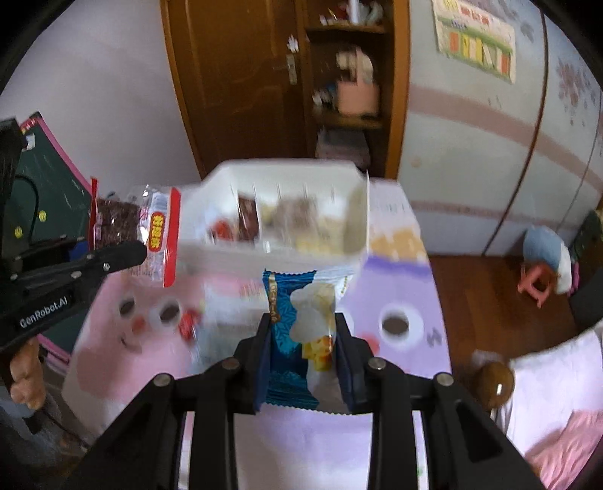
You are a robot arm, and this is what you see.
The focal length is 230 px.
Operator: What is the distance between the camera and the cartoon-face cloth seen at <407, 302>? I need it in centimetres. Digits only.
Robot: 31.2
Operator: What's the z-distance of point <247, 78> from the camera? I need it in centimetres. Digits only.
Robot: 106.5
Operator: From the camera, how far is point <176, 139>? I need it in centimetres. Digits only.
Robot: 123.1
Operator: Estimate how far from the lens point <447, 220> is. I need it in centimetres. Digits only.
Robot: 101.7
